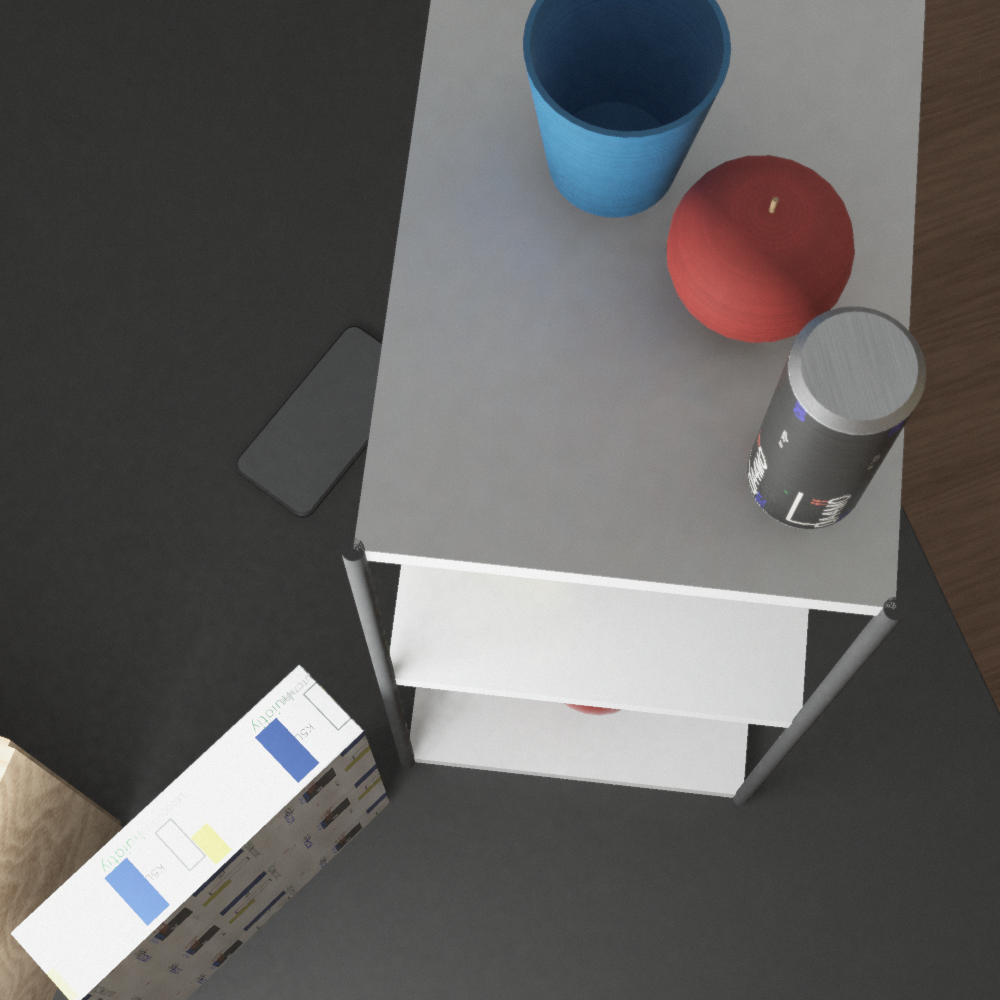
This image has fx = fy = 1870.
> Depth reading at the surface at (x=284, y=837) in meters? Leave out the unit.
1.14
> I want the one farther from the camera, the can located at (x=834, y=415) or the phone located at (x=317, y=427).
phone
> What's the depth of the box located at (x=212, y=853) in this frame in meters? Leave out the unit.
1.06
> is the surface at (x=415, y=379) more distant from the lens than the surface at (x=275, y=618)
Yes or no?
no
